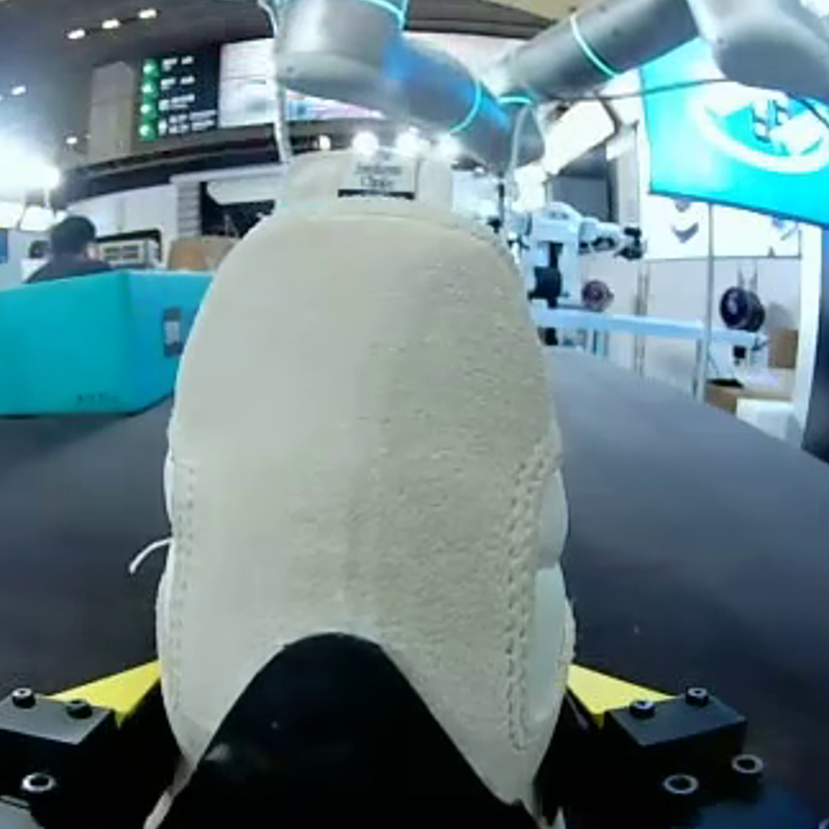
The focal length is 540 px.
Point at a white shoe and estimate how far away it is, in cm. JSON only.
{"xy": [364, 446], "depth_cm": 6.8}
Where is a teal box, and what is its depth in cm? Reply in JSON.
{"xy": [80, 344], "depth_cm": 47.3}
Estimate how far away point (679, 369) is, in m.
3.603
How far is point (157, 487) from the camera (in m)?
0.316
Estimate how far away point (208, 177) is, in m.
5.517
